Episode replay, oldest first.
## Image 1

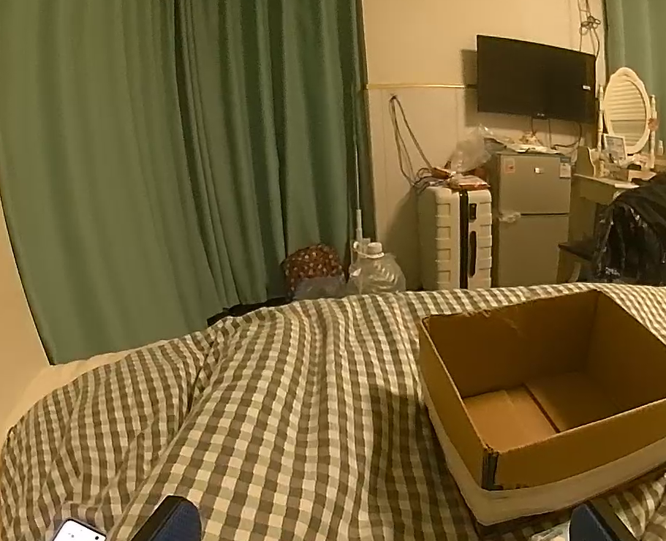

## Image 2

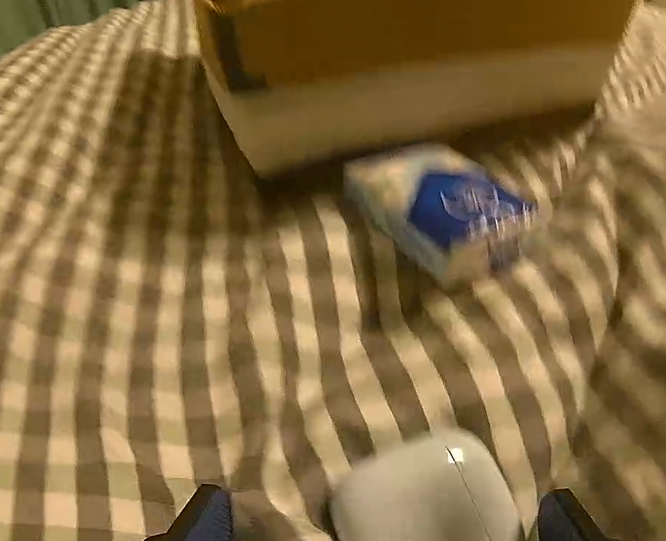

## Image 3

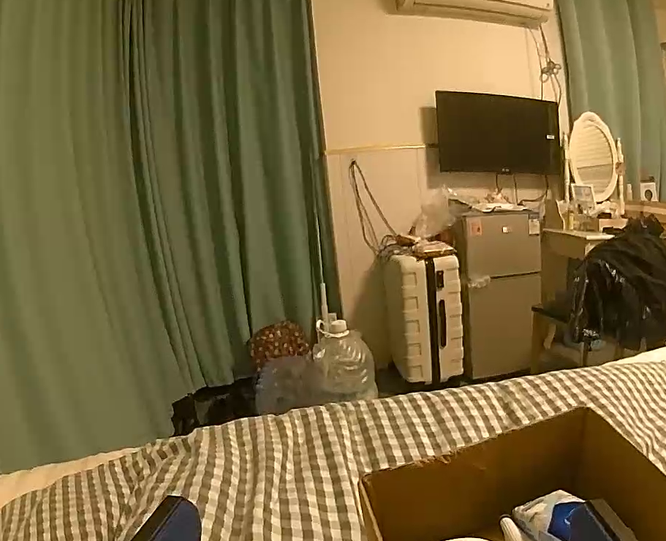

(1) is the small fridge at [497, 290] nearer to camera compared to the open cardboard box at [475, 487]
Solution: No
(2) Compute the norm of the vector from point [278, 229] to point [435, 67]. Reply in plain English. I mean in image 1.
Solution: The distance is about 1.14 m.
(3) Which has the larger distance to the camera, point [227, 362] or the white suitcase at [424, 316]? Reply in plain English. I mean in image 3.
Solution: Point [227, 362] is deeper.
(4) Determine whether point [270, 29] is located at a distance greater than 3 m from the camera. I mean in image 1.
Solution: No
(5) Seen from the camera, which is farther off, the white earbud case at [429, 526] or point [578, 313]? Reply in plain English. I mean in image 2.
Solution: Point [578, 313] lies farther out.
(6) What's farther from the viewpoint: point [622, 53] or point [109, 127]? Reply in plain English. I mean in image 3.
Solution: Point [622, 53] is the more distant one.
